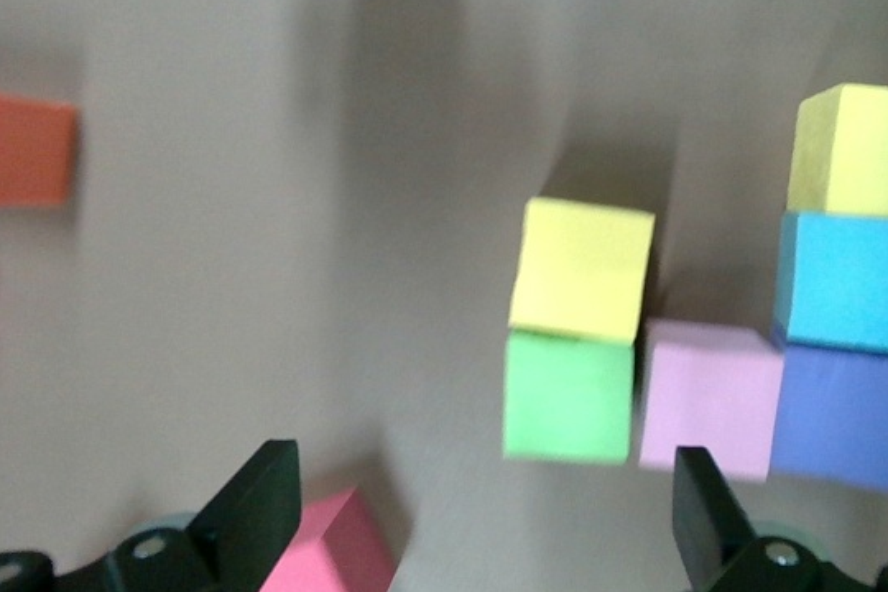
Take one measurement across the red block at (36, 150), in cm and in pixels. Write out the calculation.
Physical size ≈ 5.9 cm
Edges: (36, 204), (37, 101)
Size in the image = √((37 - 36)² + (204 - 101)²) = 103 px
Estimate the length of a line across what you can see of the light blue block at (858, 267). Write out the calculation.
Physical size ≈ 6.0 cm
Edges: (851, 348), (864, 217)
Size in the image = √((864 - 851)² + (348 - 217)²) = 132 px
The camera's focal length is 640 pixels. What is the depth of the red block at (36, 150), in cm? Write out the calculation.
Depth = focal length · physical size / size in the image = 640 · 5.9 / 103 = 36.7 cm
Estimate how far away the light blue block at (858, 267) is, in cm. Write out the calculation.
Depth = focal length · physical size / size in the image = 640 · 6.0 / 132 = 29.1 cm
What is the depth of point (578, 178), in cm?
35.8
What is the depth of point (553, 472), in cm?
37.2
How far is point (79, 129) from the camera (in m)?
0.383
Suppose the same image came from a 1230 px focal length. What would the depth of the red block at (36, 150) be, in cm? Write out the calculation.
Depth = focal length · physical size / size in the image = 1230 · 5.9 / 103 = 70.5 cm
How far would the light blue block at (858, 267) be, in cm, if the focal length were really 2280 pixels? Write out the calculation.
Depth = focal length · physical size / size in the image = 2280 · 6.0 / 132 = 103.6 cm
